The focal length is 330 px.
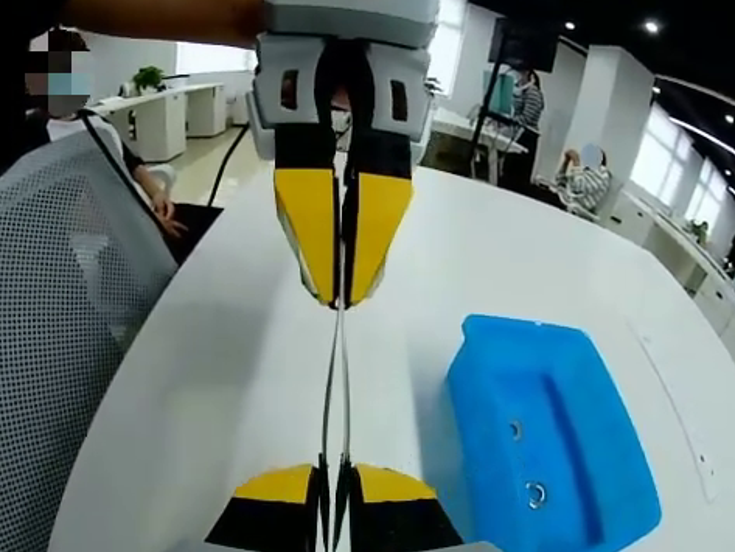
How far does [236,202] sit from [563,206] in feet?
6.795

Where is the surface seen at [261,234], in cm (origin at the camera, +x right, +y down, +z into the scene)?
(-11.4, -4.8, 34.5)

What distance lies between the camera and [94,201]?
0.190 meters

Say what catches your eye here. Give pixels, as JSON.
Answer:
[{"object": "tweezers", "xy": [347, 391]}]

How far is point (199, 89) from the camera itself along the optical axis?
2898 millimetres

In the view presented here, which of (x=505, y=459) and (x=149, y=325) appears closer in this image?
(x=505, y=459)

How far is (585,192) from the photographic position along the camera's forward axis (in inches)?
67.80

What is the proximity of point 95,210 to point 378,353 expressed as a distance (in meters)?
0.255

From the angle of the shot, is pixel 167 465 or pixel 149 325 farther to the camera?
pixel 149 325

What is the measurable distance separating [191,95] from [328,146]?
4154mm

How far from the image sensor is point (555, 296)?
37.0 cm

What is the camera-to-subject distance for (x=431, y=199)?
0.537m

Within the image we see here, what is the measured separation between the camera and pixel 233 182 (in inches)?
91.14

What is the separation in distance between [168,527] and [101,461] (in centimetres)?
5.9

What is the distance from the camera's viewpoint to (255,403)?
181 millimetres

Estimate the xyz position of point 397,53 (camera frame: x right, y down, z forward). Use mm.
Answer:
(17, -110, 134)

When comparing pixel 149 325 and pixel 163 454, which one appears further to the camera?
pixel 149 325

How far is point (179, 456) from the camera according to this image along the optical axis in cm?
13.9
